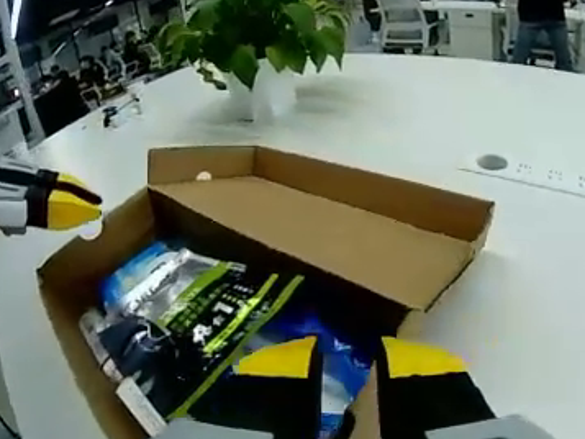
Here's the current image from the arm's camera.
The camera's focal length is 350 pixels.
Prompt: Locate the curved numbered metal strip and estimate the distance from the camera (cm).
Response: This photo doesn't show any curved numbered metal strip.

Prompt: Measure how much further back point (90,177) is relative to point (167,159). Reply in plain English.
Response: 32.1 centimetres, approximately.

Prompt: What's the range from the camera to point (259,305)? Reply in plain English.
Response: Approximately 20.6 centimetres.

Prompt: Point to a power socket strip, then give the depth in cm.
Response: (582,187), 30.2 centimetres

